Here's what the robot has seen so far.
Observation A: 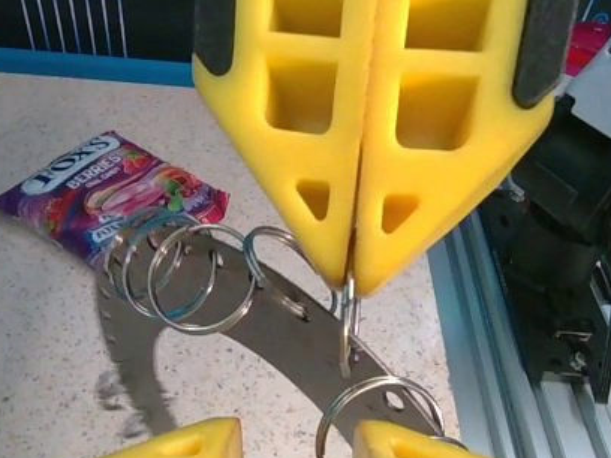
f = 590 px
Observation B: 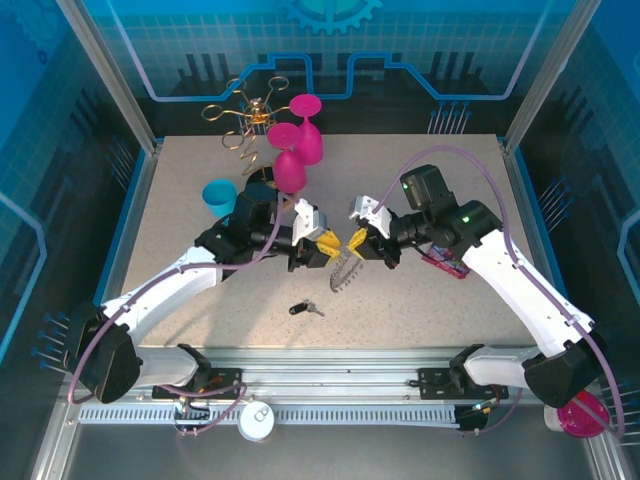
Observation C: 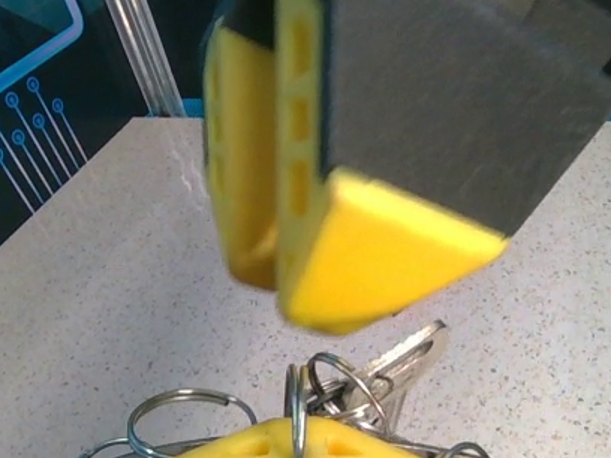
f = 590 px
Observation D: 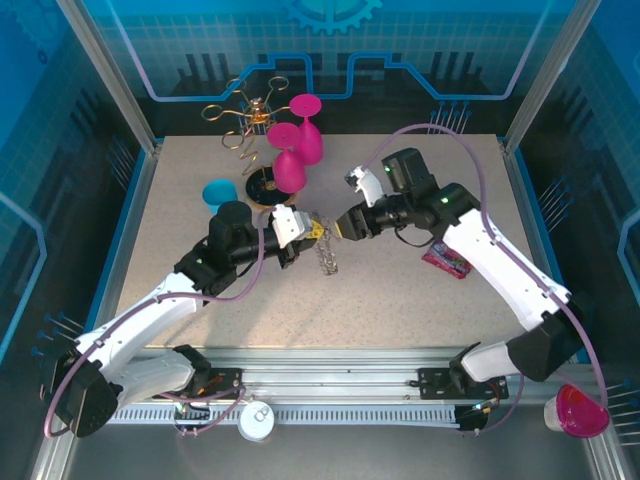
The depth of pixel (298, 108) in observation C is 3.8 in.
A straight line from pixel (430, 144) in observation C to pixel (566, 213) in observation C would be 19.1 in long.
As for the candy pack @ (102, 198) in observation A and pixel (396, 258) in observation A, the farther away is the candy pack @ (102, 198) in observation A.
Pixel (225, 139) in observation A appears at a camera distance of 22.7 in.
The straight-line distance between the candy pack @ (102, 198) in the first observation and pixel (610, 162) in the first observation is 14.2 in.
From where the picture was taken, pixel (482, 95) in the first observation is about 3.1 in away.
